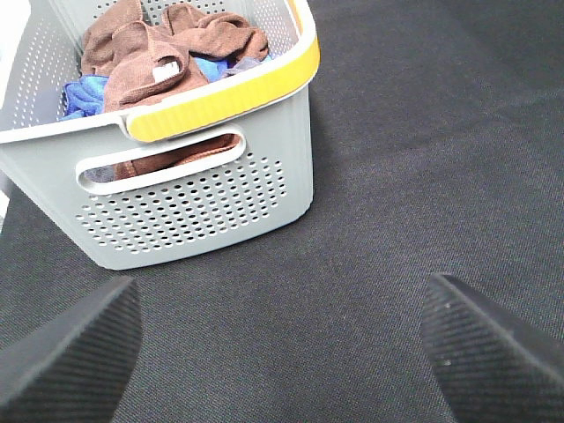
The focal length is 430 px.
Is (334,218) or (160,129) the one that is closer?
(160,129)

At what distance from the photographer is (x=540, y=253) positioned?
38.5 cm

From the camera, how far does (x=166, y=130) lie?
0.283 metres

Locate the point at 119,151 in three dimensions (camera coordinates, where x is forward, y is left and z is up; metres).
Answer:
(0.298, 0.110, 0.028)

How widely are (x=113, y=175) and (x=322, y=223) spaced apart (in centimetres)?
20.1

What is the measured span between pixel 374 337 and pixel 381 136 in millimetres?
235

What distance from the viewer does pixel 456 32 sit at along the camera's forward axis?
1.994 ft

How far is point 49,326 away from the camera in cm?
9.0

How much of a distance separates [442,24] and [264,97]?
447 mm

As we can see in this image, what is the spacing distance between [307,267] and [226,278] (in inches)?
3.01

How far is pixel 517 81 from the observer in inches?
20.79

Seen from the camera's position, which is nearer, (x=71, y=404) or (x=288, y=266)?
(x=71, y=404)

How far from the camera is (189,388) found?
348 mm

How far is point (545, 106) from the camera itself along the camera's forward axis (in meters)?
0.496

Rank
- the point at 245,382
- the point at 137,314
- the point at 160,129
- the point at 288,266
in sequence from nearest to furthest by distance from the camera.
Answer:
the point at 137,314 → the point at 160,129 → the point at 245,382 → the point at 288,266

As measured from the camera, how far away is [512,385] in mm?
80

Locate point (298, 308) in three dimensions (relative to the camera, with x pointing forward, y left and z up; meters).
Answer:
(0.379, -0.016, -0.102)

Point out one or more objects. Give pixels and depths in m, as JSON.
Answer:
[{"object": "towel", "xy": [141, 74], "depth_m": 0.469}]
